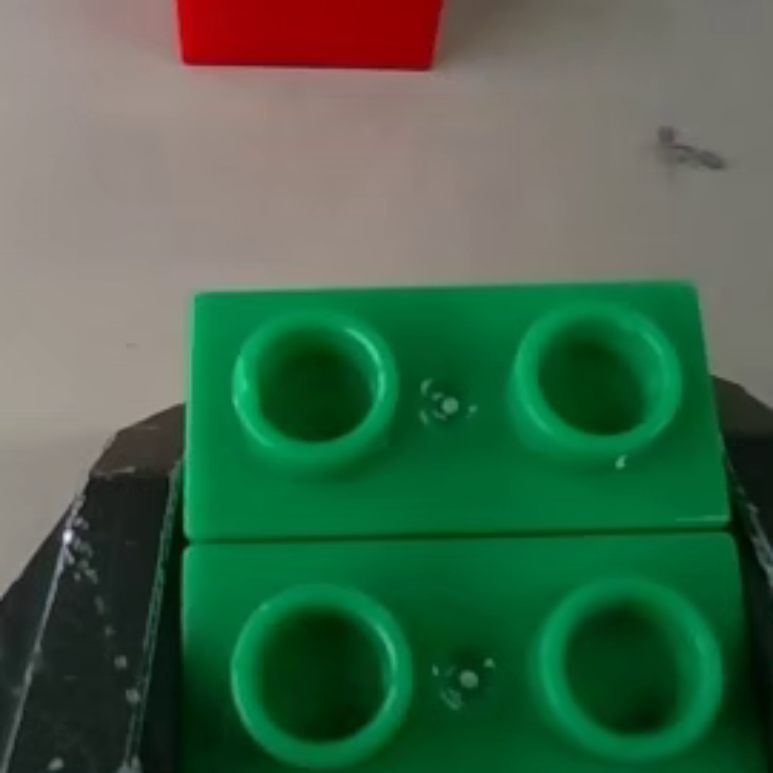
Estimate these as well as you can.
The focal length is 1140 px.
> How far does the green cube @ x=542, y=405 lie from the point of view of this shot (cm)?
around 7.2 cm
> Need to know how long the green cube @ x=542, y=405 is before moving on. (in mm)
around 33 mm
